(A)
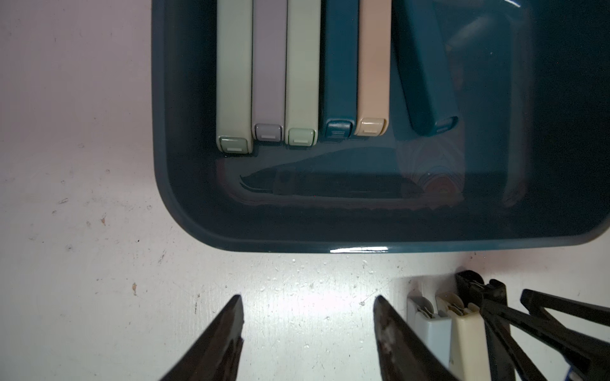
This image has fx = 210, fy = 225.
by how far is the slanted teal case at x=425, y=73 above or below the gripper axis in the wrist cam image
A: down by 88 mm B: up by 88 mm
B: up by 88 mm

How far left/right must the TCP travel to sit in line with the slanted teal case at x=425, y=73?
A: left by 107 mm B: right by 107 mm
B: right by 107 mm

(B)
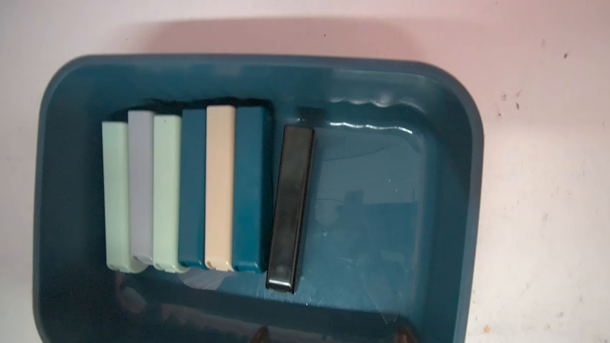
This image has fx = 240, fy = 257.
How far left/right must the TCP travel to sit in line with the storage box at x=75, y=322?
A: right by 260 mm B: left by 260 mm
B: left by 260 mm

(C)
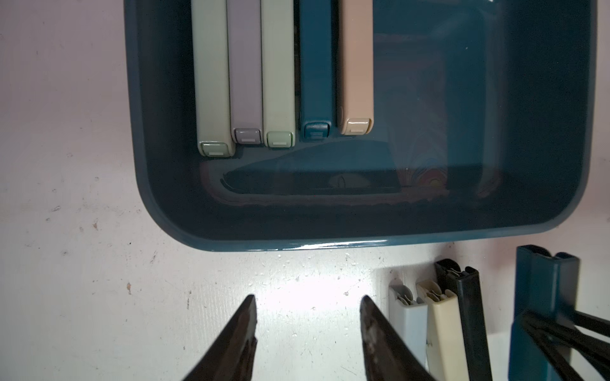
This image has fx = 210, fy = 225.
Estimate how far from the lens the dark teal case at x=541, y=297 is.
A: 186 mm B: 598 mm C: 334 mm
A: 186 mm

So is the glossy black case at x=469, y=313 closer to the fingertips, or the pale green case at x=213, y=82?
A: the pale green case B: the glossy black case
A: the pale green case

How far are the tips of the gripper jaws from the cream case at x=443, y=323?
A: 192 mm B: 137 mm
A: 192 mm

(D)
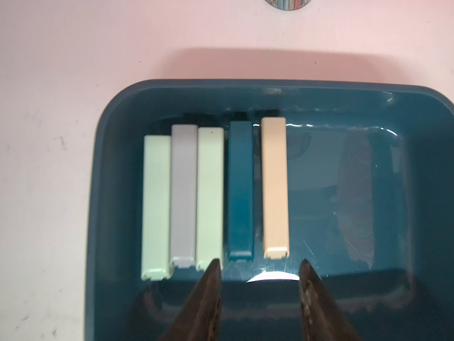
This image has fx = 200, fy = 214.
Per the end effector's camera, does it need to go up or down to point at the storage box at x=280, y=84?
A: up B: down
A: up

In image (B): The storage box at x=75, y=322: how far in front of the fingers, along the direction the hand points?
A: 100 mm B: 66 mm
A: 100 mm

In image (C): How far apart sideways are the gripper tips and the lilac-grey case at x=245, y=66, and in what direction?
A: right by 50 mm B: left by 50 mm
B: left by 50 mm

